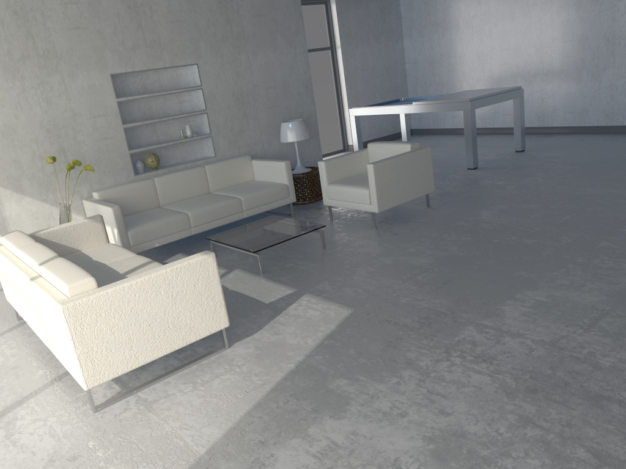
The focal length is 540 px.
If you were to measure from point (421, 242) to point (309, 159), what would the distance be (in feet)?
9.08

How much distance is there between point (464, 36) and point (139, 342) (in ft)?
26.2

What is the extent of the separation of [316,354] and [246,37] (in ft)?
14.0

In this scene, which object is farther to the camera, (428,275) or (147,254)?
(147,254)

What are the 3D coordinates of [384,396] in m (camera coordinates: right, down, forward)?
(0.32, 0.73, 2.43)

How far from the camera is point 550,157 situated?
668 cm

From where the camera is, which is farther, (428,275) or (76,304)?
(428,275)

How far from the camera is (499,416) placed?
2.18 metres

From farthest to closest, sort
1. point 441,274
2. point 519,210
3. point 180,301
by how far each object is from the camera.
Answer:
1. point 519,210
2. point 441,274
3. point 180,301

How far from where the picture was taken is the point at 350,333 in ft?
9.98

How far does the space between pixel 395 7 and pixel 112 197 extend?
6.72 metres

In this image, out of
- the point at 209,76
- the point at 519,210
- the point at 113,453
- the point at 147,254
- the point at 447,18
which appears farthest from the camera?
the point at 447,18

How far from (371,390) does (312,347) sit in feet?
1.79

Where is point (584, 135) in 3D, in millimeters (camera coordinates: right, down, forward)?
(3856, -1404, 7710)

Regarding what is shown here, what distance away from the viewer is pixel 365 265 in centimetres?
404

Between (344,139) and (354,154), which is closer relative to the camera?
(354,154)

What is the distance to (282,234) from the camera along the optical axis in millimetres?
4442

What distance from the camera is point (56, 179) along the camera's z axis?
4.96 meters

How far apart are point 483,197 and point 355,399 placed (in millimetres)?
3460

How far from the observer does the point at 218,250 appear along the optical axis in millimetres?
4950

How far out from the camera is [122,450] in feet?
7.64

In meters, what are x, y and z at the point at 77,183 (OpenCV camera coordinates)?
(-2.20, -0.48, 5.08)

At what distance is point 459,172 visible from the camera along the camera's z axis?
660 centimetres
